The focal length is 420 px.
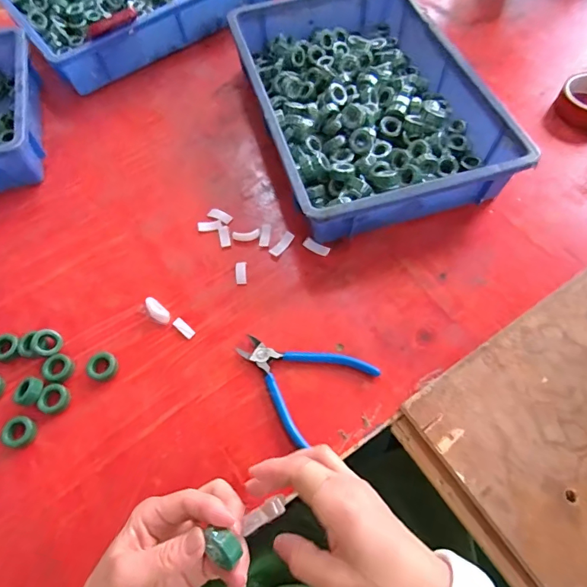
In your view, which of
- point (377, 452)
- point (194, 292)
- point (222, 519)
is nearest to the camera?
point (222, 519)

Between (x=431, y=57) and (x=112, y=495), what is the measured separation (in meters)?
0.70

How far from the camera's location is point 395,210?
51.0 cm

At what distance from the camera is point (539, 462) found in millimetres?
397

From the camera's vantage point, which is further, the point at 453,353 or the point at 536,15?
the point at 536,15

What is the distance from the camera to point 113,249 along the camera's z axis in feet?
1.78

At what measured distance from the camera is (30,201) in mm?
582

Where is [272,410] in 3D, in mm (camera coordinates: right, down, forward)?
(-22, 121, 436)

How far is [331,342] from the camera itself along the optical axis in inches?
18.61

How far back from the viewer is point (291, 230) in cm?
54.8

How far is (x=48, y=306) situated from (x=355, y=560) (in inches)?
17.42

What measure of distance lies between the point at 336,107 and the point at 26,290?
0.47 meters

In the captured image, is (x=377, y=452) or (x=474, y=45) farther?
(x=474, y=45)

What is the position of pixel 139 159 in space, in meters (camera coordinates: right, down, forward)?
(-0.225, -0.197, 0.613)

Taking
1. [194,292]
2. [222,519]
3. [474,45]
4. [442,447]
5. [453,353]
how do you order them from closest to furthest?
[222,519], [442,447], [453,353], [194,292], [474,45]

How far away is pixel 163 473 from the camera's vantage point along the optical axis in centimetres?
41.0

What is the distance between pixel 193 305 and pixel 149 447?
0.536 feet

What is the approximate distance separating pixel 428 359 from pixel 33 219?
54.1 centimetres

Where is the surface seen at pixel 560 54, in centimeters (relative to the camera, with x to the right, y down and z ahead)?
(43.5, -39.0, 68.1)

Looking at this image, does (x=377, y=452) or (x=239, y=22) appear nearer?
(x=377, y=452)

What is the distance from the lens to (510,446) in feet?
1.32

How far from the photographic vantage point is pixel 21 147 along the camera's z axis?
0.55 meters

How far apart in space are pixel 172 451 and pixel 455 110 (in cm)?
57.6
